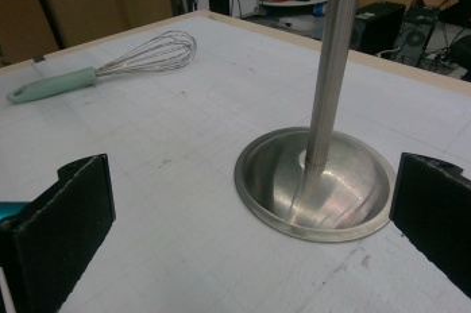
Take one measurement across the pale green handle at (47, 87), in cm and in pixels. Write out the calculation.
Real size ~ 12.8 cm
Edges: (7, 98), (94, 75)
Size in pixels = sqrt((94 - 7)**2 + (98 - 75)**2) = 90 px
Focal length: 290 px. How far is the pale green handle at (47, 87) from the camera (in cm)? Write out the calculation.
Depth = focal length * real size / size in pixels = 290 * 12.8 / 90 = 41.2 cm
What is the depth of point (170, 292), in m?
0.20
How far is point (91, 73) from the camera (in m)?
0.45
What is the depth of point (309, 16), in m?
2.71
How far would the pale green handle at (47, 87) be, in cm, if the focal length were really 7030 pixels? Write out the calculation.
Depth = focal length * real size / size in pixels = 7030 * 12.8 / 90 = 999.8 cm
